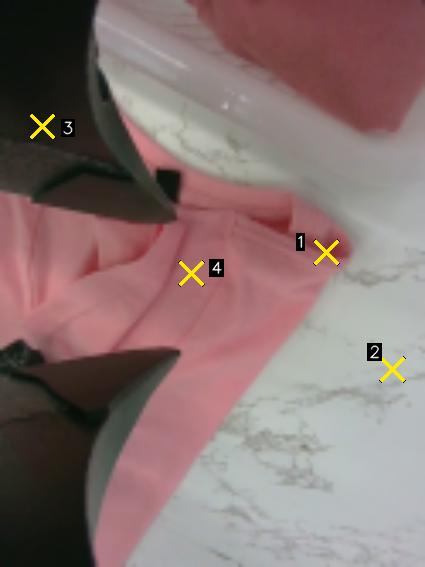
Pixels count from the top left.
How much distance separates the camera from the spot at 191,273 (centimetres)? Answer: 24.3cm.
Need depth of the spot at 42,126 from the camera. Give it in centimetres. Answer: 6.1cm.
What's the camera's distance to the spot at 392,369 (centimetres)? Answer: 24.9cm.
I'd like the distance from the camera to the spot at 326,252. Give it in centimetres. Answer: 21.8cm.
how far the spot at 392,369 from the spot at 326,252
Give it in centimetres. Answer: 10.5cm.
